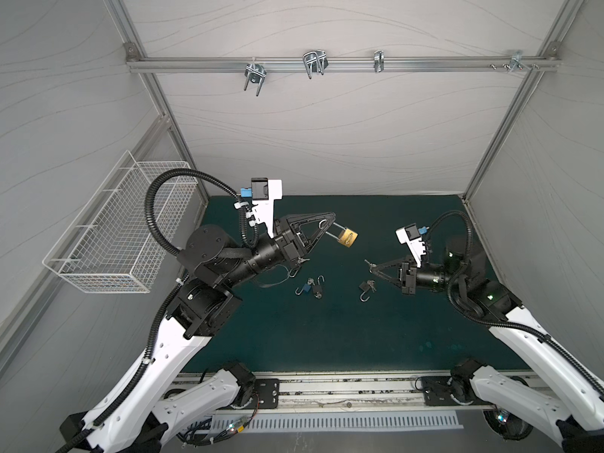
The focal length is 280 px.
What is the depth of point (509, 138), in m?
1.023
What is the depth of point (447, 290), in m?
0.545
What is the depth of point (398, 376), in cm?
78.9
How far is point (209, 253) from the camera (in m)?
0.365
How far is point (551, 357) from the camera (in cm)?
44.5
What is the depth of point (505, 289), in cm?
52.4
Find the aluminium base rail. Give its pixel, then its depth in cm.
(372, 392), 77.0 cm
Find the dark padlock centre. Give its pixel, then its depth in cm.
(318, 293), 94.2 cm
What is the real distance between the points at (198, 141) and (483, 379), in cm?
115.0
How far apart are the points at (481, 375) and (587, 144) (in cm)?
65.3
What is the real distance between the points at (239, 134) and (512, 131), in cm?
99.8
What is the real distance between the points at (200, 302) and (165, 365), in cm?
9.2
